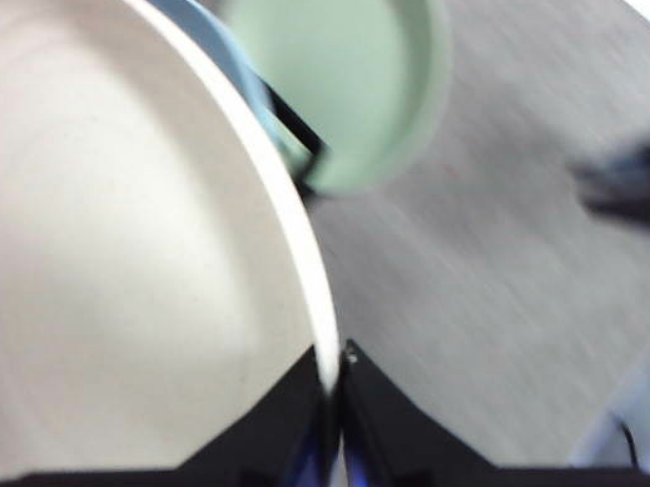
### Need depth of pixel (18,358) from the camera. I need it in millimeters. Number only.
195

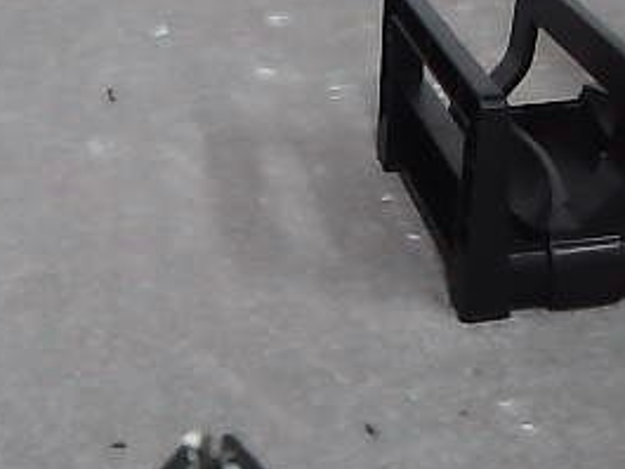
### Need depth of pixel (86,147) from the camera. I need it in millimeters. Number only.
459

